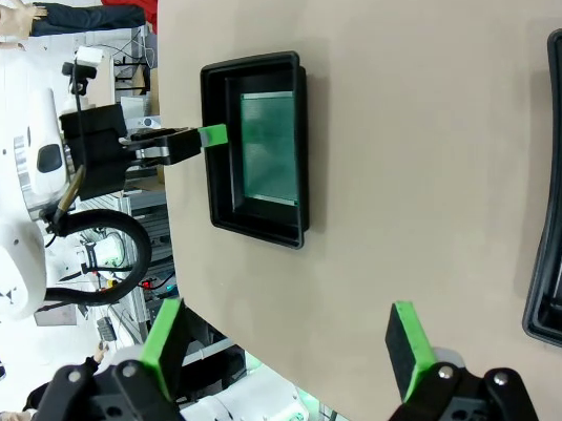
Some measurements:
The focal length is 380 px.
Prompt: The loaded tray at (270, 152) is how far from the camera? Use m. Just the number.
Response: 0.410

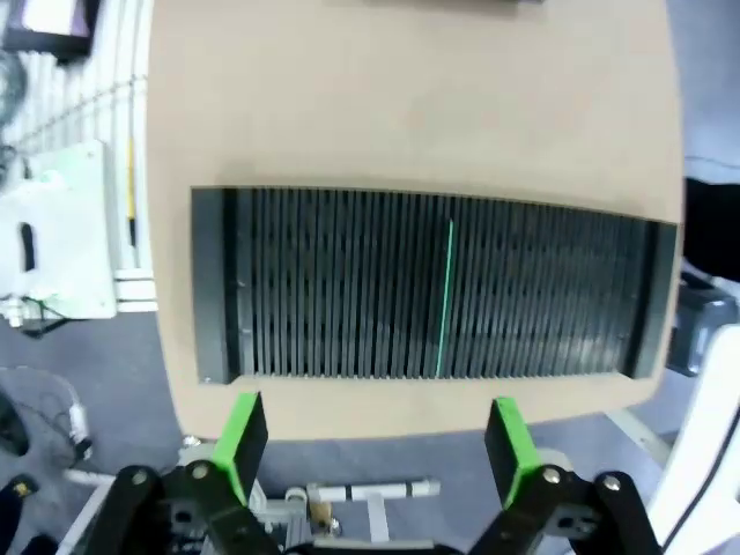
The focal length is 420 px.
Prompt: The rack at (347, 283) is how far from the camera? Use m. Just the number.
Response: 0.371

